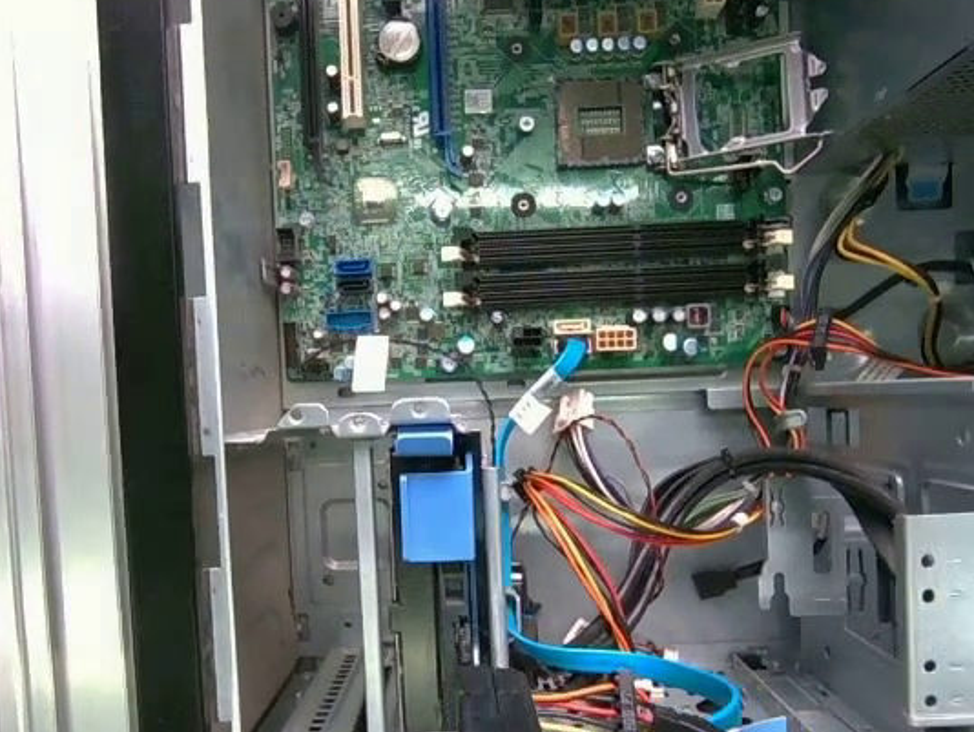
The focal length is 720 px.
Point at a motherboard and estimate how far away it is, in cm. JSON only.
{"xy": [529, 163], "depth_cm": 34.6}
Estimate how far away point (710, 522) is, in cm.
31.3
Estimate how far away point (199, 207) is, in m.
0.201
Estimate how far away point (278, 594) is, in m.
0.334
